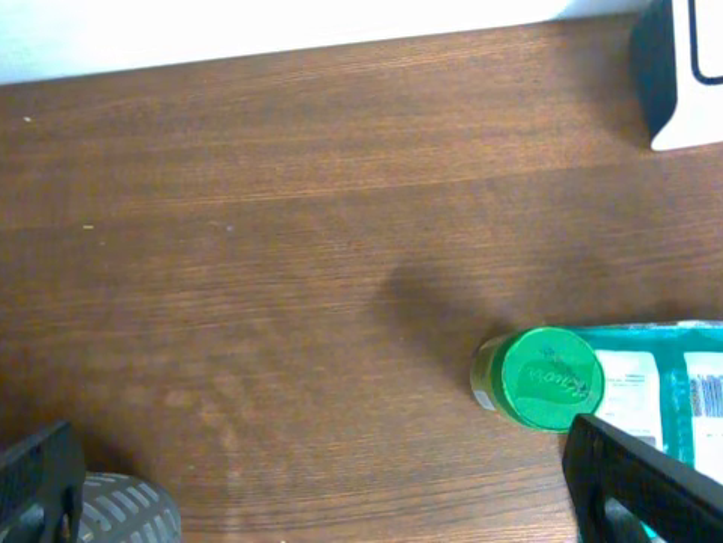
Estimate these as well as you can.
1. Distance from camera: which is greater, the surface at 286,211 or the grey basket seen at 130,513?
surface at 286,211
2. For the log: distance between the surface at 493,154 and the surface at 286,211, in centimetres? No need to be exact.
19
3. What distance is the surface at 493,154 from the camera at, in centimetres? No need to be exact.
45
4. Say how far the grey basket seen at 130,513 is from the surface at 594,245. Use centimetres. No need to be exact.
40
